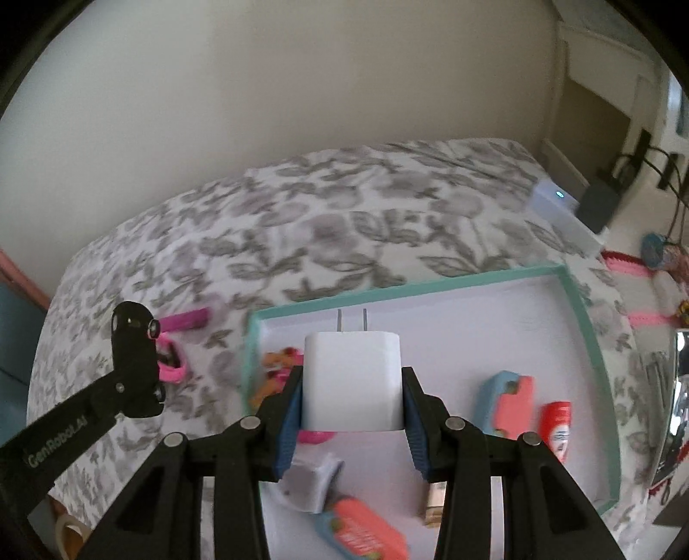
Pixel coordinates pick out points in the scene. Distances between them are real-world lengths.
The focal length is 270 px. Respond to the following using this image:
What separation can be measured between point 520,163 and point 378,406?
0.43 m

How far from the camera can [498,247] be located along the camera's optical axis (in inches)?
9.76

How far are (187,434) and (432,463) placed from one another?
0.25m

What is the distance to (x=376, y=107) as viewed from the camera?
0.36 m

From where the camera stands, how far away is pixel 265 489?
0.17 metres

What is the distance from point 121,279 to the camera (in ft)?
1.14

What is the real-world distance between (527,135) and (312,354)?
0.58m

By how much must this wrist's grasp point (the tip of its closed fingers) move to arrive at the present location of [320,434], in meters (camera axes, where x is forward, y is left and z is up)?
(0.031, 0.020, -0.050)

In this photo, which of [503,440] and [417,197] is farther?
[417,197]

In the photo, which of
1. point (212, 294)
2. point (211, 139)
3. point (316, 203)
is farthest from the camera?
point (211, 139)

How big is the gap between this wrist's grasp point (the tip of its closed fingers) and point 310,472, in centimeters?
7.2

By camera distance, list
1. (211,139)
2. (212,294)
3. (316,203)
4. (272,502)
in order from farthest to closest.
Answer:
1. (211,139)
2. (316,203)
3. (212,294)
4. (272,502)

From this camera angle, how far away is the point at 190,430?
0.21 meters

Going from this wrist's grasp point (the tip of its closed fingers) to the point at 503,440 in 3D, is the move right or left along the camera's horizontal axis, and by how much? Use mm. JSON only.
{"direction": "right", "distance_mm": 50}

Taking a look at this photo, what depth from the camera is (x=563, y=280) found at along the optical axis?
19.1cm

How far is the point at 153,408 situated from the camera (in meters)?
0.12

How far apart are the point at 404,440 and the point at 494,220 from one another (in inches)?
9.96

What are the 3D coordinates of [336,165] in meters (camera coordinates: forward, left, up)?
(0.361, 0.019, 0.207)

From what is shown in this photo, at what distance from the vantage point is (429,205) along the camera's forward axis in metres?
0.29

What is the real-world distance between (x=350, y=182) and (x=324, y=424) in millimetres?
320

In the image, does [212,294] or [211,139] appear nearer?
[212,294]

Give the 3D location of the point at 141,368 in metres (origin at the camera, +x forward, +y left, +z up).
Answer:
(0.111, 0.115, -0.036)

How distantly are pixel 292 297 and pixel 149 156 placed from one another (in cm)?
48.9

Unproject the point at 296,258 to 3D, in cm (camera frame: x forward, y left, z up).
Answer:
(28.1, 5.7, 4.8)

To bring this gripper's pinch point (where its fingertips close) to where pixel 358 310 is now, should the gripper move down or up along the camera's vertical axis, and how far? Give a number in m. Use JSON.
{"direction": "up", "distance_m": 0.030}

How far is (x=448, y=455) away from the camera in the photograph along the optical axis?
65mm

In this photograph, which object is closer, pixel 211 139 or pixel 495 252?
pixel 495 252
